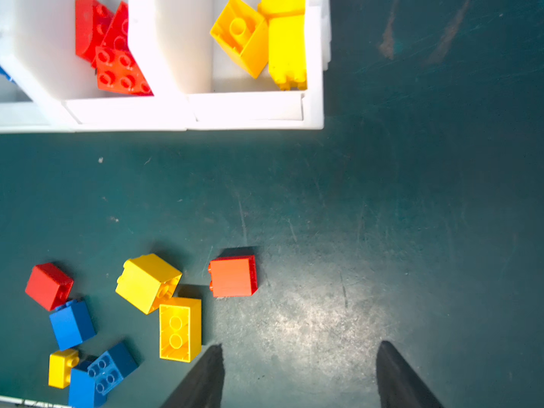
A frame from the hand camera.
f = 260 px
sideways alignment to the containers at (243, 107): left 1.4in
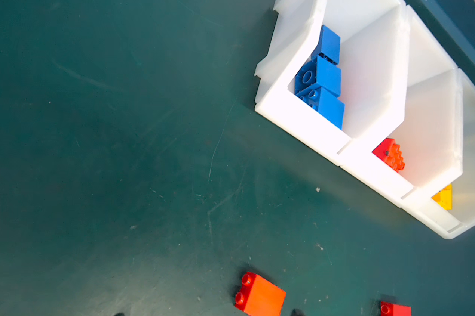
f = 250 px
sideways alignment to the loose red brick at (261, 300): right 1.9in
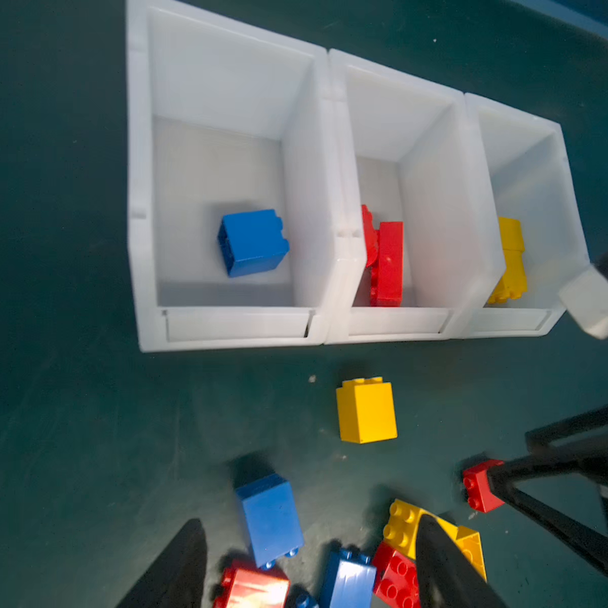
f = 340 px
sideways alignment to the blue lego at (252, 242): left 1.5in
